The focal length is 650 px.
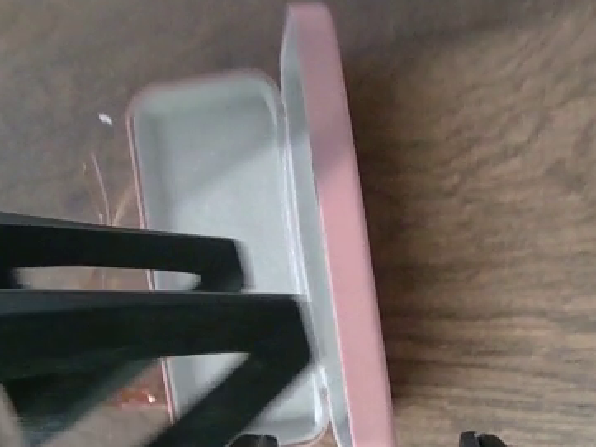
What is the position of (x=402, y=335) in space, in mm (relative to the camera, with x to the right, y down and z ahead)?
(42, 45, 255)

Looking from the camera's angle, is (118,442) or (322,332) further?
(118,442)

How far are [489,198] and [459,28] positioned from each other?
0.063 m

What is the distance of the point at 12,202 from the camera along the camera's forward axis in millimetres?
524

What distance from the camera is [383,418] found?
0.213 m

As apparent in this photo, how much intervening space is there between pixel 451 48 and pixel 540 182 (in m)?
0.061

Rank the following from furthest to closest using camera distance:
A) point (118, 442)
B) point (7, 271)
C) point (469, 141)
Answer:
point (118, 442) > point (469, 141) > point (7, 271)

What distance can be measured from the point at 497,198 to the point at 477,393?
7.2 cm

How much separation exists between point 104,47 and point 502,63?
0.277 m

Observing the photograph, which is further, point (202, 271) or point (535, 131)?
point (535, 131)

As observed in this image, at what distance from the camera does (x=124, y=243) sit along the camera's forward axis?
0.577ft

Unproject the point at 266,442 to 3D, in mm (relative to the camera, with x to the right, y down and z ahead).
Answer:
(-4, 31, 90)

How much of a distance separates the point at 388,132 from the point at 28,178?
34.1cm

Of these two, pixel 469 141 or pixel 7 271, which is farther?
pixel 469 141

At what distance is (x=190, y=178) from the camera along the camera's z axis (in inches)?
11.32

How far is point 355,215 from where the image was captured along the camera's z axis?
21.1 centimetres

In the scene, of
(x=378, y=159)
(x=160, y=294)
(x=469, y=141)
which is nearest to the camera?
(x=160, y=294)

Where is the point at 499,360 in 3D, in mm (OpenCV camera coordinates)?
(72, 49, 223)

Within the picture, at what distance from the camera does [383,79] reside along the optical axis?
0.256m

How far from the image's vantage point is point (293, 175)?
287 millimetres

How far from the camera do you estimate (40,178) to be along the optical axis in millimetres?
485

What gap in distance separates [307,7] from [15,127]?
1.199ft

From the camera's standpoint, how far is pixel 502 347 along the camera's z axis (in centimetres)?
22.2
